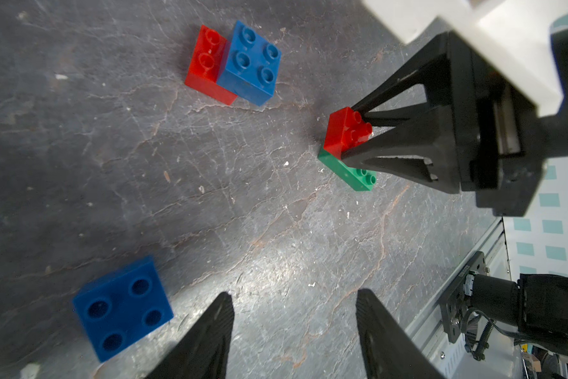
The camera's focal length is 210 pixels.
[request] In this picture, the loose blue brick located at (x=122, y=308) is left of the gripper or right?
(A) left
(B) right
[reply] (A)
